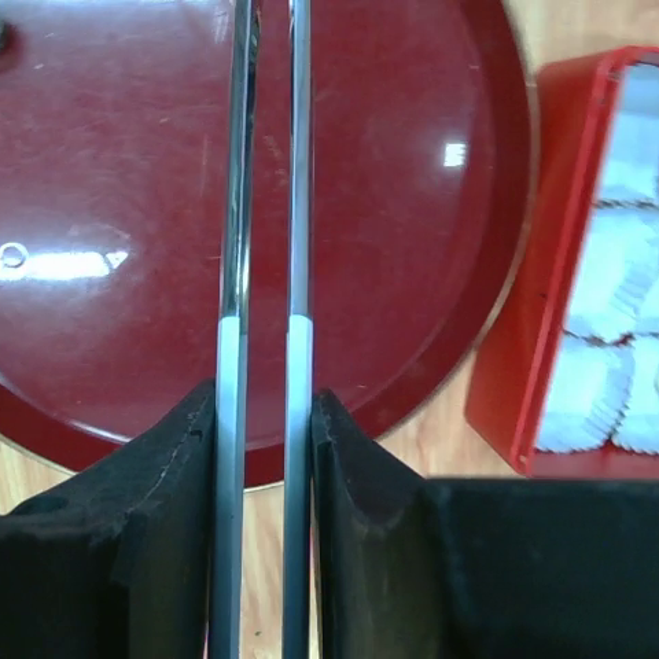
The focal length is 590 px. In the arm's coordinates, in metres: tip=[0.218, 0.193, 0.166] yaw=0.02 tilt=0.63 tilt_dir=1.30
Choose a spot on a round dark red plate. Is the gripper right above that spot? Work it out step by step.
Round dark red plate: at (30, 165)
Where the gripper would land: (219, 284)
Error right in the picture ≈ -0.081 m
Error up in the picture ≈ 0.057 m
Picture right, in the arm's axes = (cos(yaw), sin(yaw)) = (cos(0.02), sin(0.02)) = (1.000, 0.020)
Picture up, in the arm's axes = (-sin(yaw), cos(yaw)) = (-0.020, 1.000)
Move = error right · picture right + error up · picture up = -0.081 · (1.000, 0.020) + 0.057 · (-0.020, 1.000) = (-0.082, 0.055) m
Target = tip + move = (0.218, 0.193) + (-0.082, 0.055) = (0.136, 0.248) m
Length of the move = √((-0.082)² + 0.055²) = 0.099 m
Lined up (within 0.02 m)? 0.099 ≥ 0.02, so no
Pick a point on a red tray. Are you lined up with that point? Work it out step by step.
Red tray: at (580, 83)
Where the gripper would land: (219, 284)
Error right in the picture ≈ 0.154 m
Error up in the picture ≈ 0.088 m
Picture right, in the arm's axes = (cos(yaw), sin(yaw)) = (cos(0.02), sin(0.02)) = (1.000, 0.020)
Picture up, in the arm's axes = (-sin(yaw), cos(yaw)) = (-0.020, 1.000)
Move = error right · picture right + error up · picture up = 0.154 · (1.000, 0.020) + 0.088 · (-0.020, 1.000) = (0.152, 0.091) m
Target = tip + move = (0.218, 0.193) + (0.152, 0.091) = (0.370, 0.284) m
Length of the move = √(0.152² + 0.091²) = 0.177 m
Lined up (within 0.02 m)? 0.177 ≥ 0.02, so no
